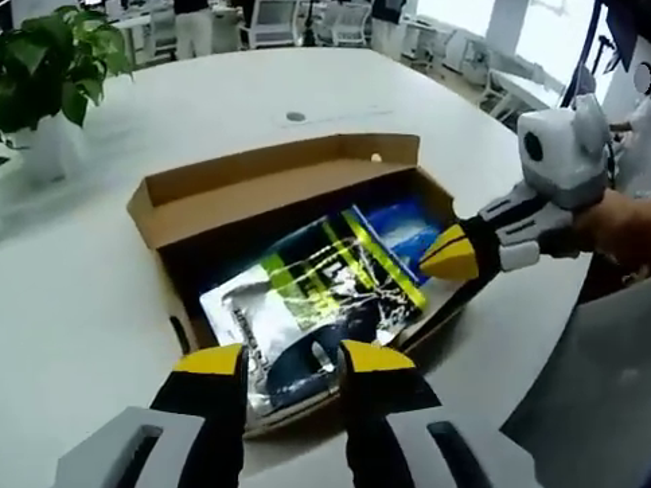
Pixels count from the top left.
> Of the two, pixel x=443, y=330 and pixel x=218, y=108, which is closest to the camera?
I'd say pixel x=443, y=330.
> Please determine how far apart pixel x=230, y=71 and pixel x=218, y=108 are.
Close to 259 mm.
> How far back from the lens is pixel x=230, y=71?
The depth is 676 mm.
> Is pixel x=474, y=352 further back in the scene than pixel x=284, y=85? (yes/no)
no
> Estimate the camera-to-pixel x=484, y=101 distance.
I'd say 2028 mm.
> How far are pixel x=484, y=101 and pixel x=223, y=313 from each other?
They're about 2700 mm apart.
